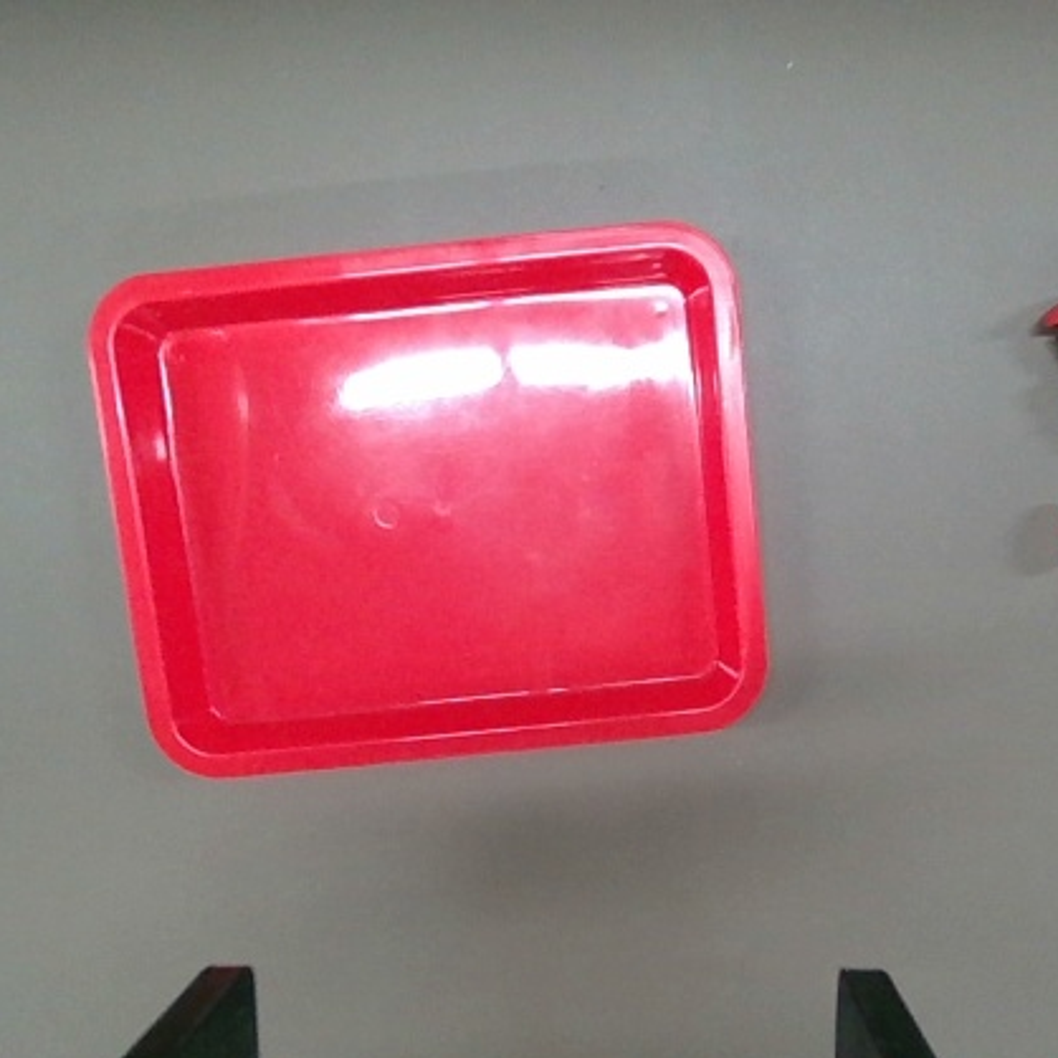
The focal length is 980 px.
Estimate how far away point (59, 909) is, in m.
0.563
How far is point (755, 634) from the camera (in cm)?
51.7
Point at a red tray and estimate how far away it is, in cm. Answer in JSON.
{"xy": [429, 254], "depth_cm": 49.0}
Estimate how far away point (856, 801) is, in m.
0.559
